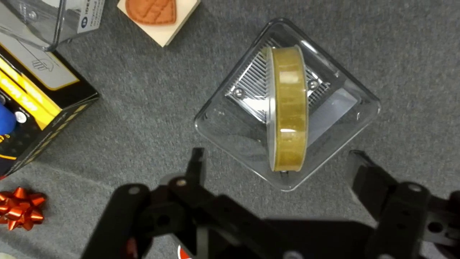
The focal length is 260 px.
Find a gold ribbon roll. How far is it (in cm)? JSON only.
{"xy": [290, 108], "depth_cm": 15.8}
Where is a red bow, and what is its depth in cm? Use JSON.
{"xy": [22, 209], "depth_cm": 33.6}
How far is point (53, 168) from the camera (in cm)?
33.3
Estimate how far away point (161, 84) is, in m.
0.27
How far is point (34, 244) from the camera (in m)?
0.39
